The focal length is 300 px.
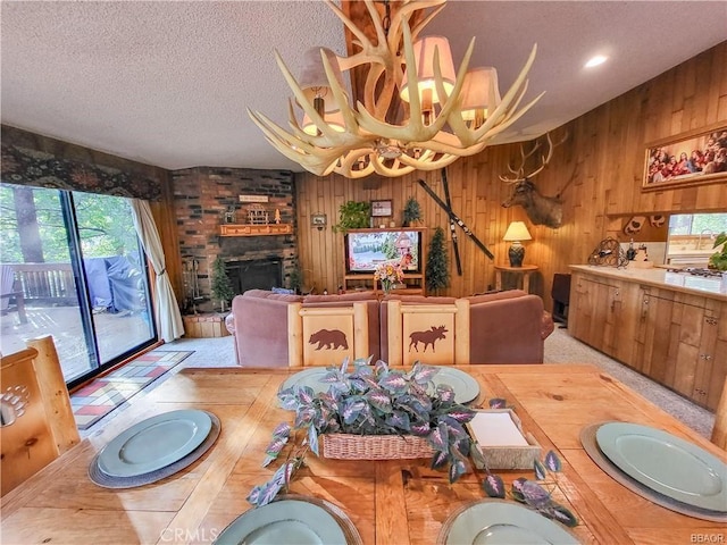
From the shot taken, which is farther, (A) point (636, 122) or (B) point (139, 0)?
(A) point (636, 122)

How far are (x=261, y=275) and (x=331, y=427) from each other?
178 inches

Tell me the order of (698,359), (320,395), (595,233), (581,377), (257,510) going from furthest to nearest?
(595,233) > (698,359) > (581,377) > (320,395) > (257,510)

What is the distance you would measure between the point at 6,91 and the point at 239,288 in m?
3.17

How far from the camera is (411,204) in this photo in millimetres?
5164

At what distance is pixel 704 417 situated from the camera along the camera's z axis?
2160 millimetres

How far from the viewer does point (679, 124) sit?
2.62m

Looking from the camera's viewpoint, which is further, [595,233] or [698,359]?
[595,233]

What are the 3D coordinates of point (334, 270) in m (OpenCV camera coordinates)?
(-0.54, -0.03, 5.57)

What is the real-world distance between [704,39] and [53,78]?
4.41m

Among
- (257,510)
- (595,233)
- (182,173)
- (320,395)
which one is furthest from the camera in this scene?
(182,173)

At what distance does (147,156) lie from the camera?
143 inches

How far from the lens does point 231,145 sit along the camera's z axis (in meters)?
3.51

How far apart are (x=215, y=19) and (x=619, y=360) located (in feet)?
13.9

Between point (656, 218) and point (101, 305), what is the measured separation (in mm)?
6225

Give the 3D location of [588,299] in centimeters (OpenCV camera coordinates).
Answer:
(256, 30, 341)

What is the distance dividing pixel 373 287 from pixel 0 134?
4.41 m

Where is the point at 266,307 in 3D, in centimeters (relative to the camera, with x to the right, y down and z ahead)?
(-81, 29, 249)

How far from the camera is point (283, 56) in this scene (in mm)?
1851

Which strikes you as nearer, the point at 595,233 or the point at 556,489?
the point at 556,489

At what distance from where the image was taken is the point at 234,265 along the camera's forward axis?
4.68 metres

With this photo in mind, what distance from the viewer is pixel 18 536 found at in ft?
2.08

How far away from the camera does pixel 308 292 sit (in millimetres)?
5496
